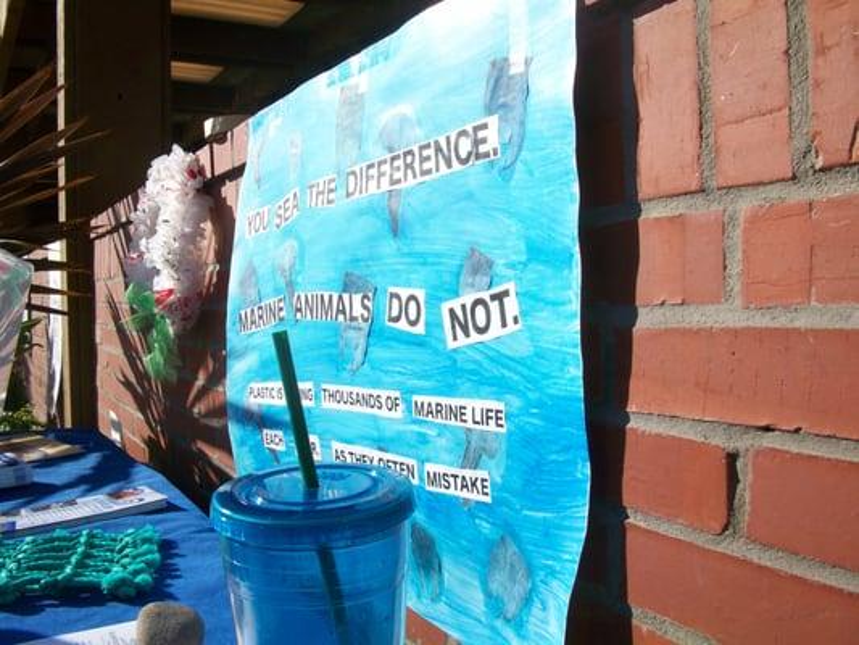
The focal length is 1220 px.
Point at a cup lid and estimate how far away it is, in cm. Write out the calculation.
Location: (311, 508)
Endpoints: (210, 513), (413, 499)
Span in the image = √((413 − 210)² + (513 − 499)²) = 203 px
True span ≈ 10.3 cm
Distance from the camera = focal length × true span ÷ span in the image = 1220 × 10.3 ÷ 203 = 61.9 cm
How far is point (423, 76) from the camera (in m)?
0.798
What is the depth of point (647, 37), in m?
0.658
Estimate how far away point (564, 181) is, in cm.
67.7
